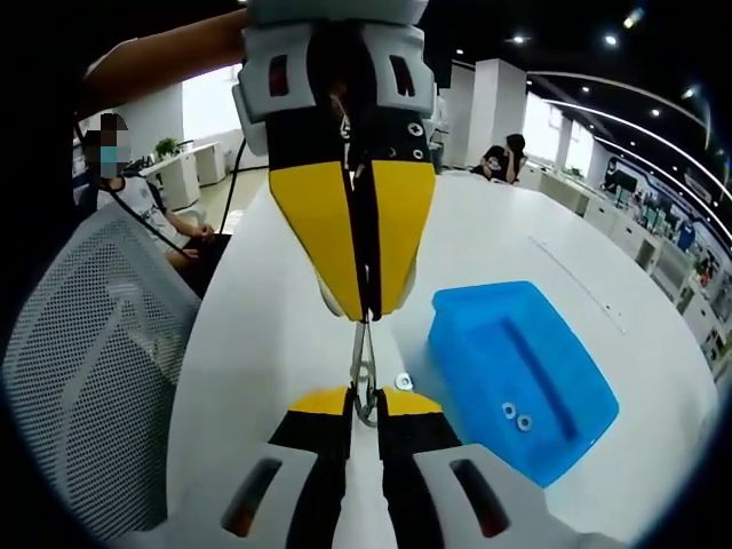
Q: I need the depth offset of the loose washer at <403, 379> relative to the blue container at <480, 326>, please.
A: approx. -0.043 m
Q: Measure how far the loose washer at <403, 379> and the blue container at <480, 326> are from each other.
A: approx. 0.102 m
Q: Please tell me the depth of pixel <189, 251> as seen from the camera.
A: approx. 0.634 m
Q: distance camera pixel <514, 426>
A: approx. 0.140 m
